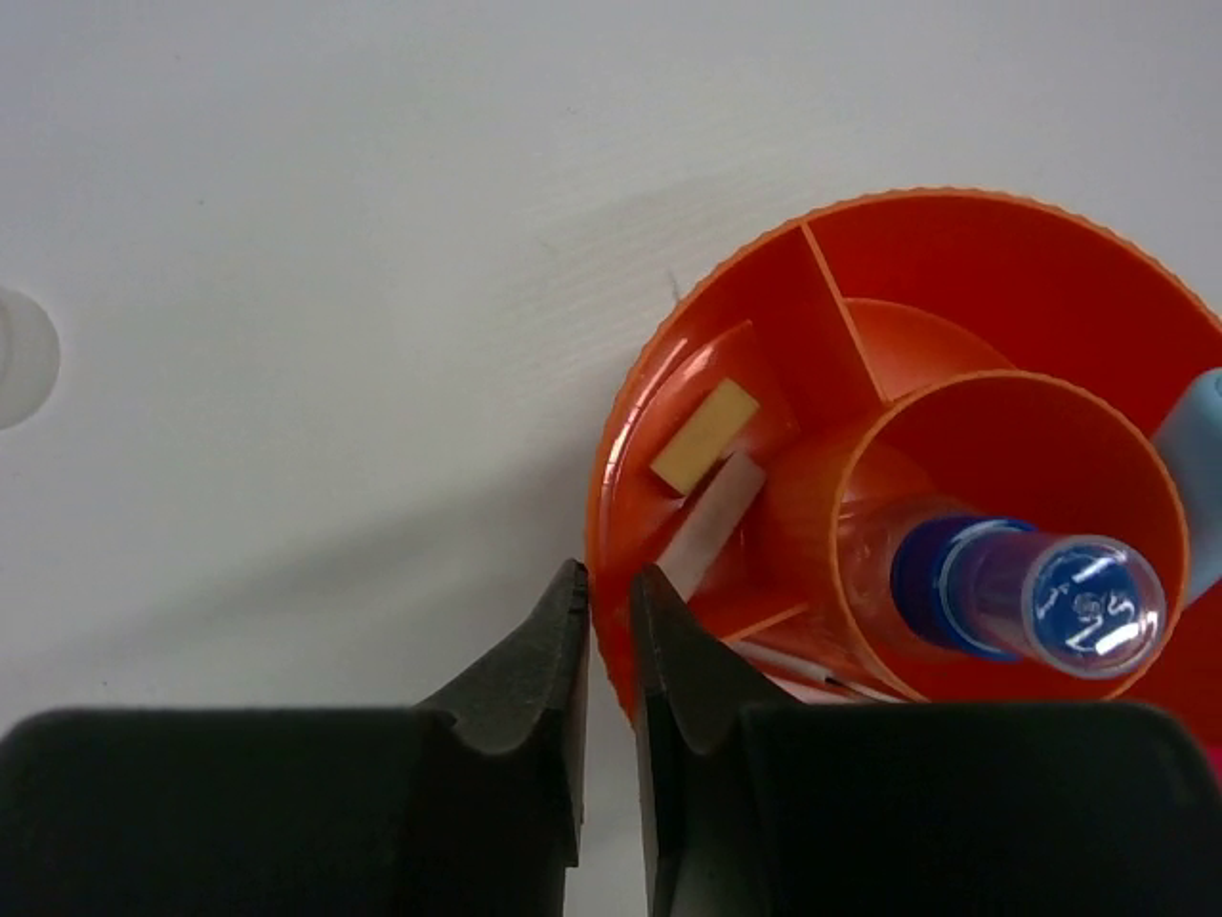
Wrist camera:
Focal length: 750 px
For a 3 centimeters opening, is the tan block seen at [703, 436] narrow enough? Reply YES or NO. YES
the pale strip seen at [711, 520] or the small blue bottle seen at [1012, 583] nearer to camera small blue bottle
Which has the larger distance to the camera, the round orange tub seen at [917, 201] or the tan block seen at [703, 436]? tan block
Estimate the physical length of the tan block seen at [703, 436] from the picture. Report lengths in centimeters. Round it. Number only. 3
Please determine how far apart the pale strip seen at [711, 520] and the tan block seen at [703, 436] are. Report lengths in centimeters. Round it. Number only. 2
